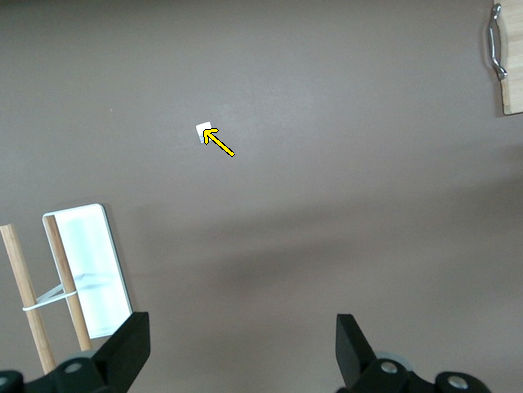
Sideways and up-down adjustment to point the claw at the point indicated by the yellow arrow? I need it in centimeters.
left 9.0, up 14.4
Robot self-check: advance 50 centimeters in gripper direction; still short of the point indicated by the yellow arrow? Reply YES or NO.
NO
